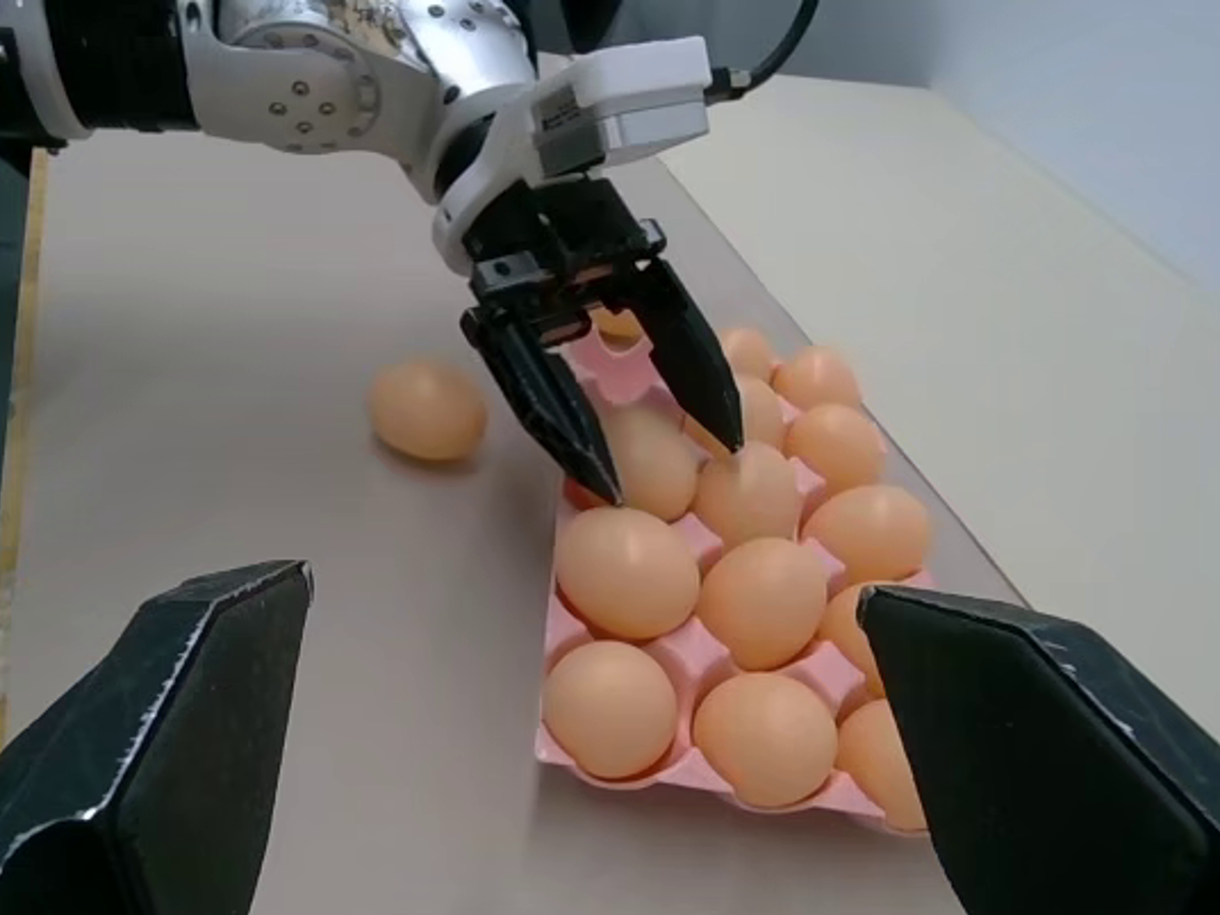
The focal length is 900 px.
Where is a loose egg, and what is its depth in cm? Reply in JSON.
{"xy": [424, 408], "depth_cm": 34.3}
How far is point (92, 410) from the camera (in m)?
0.351
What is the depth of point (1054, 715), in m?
0.069
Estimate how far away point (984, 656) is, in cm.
7.8
